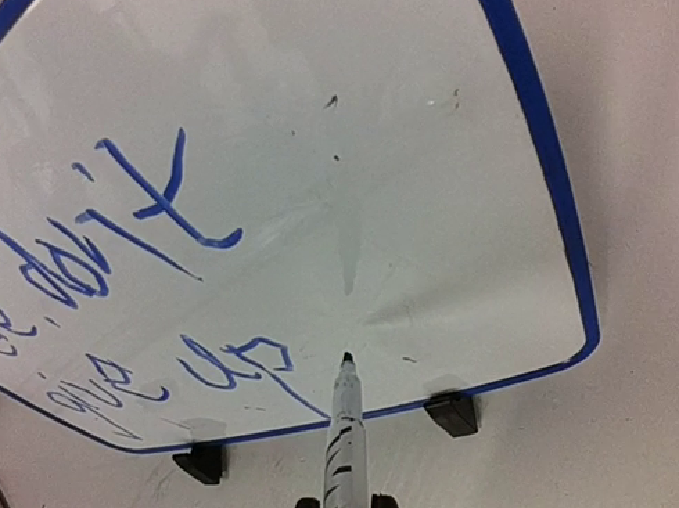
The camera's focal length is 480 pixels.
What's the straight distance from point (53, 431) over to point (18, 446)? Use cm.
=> Straight line: 8.6 cm.
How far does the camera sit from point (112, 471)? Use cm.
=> 31.7 cm or so.
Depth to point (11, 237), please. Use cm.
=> 13.0 cm or so.
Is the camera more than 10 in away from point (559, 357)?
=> No
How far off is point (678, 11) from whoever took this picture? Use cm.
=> Roughly 22.3 cm.
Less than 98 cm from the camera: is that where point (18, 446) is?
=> Yes
